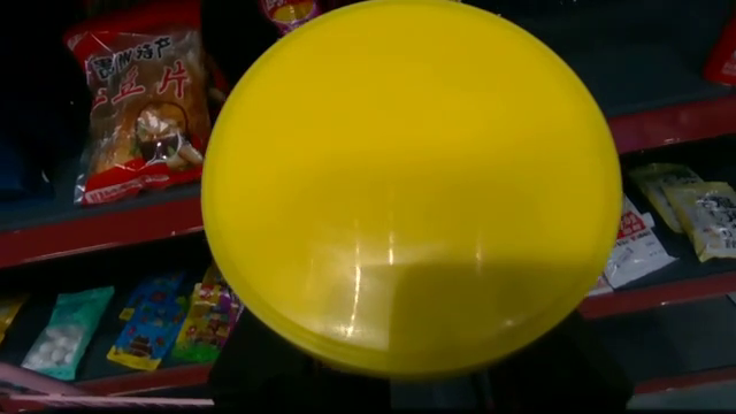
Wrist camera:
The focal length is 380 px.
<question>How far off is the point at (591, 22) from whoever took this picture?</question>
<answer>About 56.8 cm</answer>
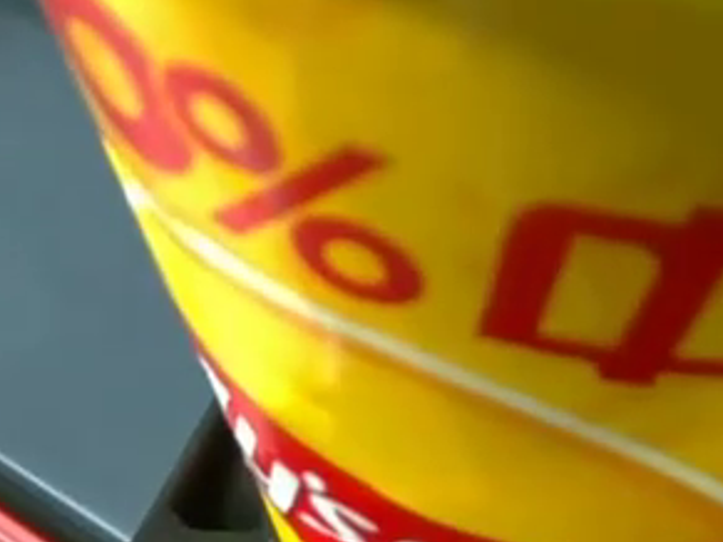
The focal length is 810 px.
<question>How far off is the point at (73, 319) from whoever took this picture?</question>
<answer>About 25.0 cm</answer>
